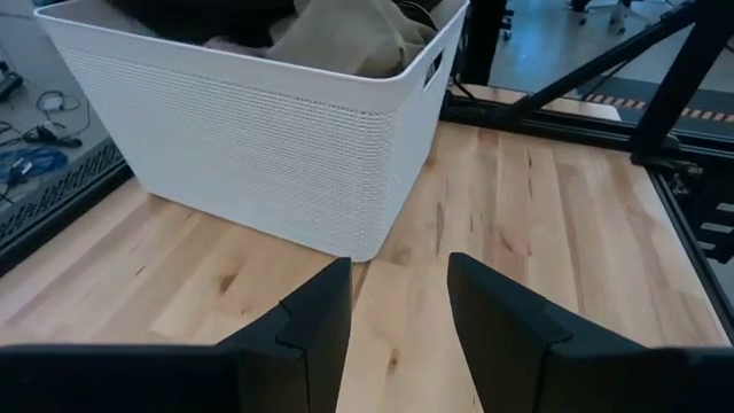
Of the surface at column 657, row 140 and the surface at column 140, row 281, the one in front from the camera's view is the surface at column 140, row 281.
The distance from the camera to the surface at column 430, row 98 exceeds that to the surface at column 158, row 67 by nine centimetres.
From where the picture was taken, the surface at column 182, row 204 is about forty-eight centimetres away.
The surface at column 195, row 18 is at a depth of thirty-nine centimetres.
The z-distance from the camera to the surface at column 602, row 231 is forty-eight centimetres.
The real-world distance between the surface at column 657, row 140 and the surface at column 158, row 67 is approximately sixty-eight centimetres.
